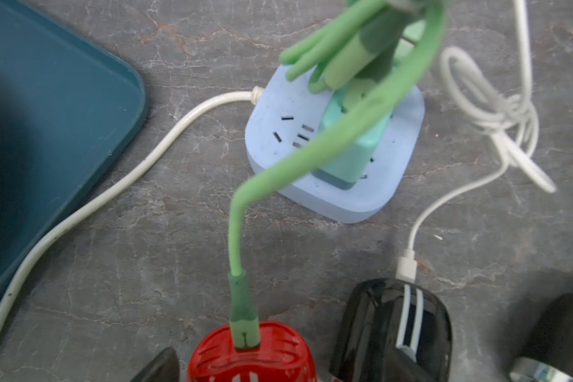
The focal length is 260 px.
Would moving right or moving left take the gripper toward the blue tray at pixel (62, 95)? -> Left.
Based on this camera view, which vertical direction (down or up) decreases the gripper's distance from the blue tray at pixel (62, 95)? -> Up.
